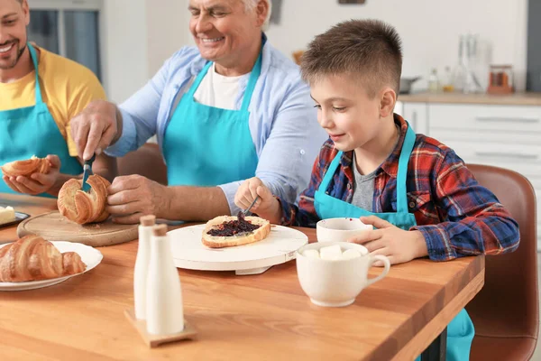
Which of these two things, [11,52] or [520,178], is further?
[11,52]

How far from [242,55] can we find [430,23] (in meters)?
2.68

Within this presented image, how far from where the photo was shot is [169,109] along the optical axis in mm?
2137

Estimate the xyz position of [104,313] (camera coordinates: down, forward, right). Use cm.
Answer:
(21, 110, -26)

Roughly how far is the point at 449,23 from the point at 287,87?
106 inches

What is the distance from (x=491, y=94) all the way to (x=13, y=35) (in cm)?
287

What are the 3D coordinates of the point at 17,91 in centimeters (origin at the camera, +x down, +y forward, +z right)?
(-29, 224, -82)

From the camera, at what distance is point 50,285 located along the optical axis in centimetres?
124

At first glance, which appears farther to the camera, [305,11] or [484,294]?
[305,11]

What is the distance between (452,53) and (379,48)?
3.05 m

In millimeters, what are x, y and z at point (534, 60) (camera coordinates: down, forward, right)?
(-728, 4184, 1595)

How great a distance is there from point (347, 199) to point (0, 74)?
1297mm

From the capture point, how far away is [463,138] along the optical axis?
3.91m

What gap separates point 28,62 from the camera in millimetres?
2285

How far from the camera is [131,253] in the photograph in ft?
4.75

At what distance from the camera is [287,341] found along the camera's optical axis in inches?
38.2

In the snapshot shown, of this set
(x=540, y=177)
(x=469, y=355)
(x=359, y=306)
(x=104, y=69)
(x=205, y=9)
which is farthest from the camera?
(x=104, y=69)

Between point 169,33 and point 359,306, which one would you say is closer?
point 359,306

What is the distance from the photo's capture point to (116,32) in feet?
14.7

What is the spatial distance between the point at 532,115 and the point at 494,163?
334 mm

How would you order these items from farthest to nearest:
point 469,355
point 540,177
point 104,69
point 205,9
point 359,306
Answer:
point 104,69
point 540,177
point 205,9
point 469,355
point 359,306

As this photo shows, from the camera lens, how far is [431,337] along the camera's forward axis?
1.13 metres

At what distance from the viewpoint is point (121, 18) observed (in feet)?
14.6
